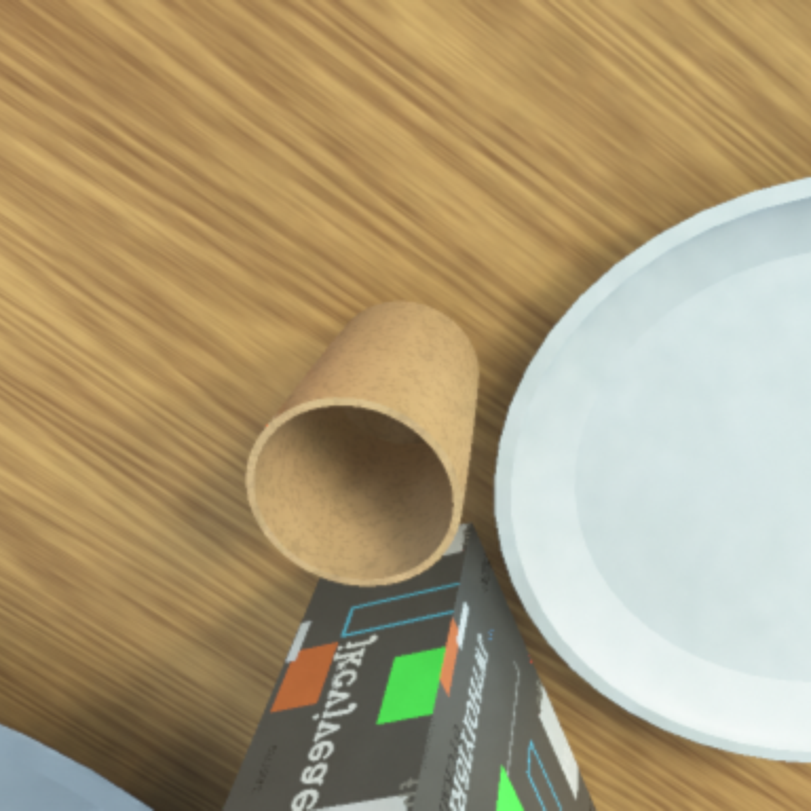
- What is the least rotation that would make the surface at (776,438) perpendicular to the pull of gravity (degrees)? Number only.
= 0
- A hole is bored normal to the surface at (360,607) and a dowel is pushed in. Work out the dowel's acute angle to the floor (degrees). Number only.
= 0
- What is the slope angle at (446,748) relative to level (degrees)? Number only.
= 90
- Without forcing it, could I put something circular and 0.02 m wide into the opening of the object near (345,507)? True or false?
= true
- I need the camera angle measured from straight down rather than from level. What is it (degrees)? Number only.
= 29
